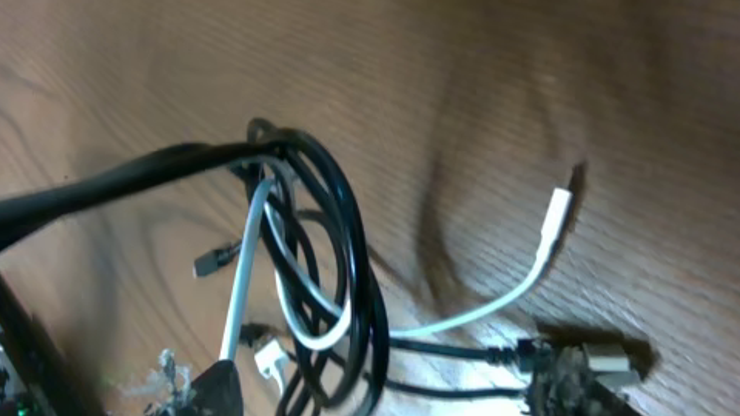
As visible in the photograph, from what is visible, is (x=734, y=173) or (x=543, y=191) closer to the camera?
(x=734, y=173)

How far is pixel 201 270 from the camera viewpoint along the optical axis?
0.292 meters

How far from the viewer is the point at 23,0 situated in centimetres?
46.6

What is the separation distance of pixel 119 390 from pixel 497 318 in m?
0.299

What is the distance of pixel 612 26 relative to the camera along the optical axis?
0.166m

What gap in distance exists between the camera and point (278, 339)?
256 mm

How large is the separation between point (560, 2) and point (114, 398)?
37.7 centimetres

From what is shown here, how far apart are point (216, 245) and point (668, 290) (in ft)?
0.744

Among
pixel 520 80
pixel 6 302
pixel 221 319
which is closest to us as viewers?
pixel 520 80

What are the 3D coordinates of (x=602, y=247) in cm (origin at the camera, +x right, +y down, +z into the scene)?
(7.7, 1.3, 16.5)

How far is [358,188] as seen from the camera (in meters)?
0.228

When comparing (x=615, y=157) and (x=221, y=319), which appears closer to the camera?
(x=615, y=157)

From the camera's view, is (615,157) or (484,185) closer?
(615,157)

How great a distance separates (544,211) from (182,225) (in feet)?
0.729

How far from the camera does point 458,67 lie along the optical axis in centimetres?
19.9

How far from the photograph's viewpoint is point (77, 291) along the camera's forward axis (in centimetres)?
39.6

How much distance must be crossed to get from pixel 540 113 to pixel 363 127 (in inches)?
3.13

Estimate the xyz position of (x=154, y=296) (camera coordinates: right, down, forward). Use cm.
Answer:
(-14.2, 5.9, 32.8)

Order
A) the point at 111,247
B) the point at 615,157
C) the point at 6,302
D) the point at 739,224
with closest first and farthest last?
the point at 739,224 → the point at 615,157 → the point at 111,247 → the point at 6,302

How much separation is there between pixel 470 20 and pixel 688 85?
8.1cm

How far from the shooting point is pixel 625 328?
16.0 cm

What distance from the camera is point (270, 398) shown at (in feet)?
0.852

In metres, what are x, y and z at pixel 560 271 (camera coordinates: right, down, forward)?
(0.066, 0.022, 0.173)
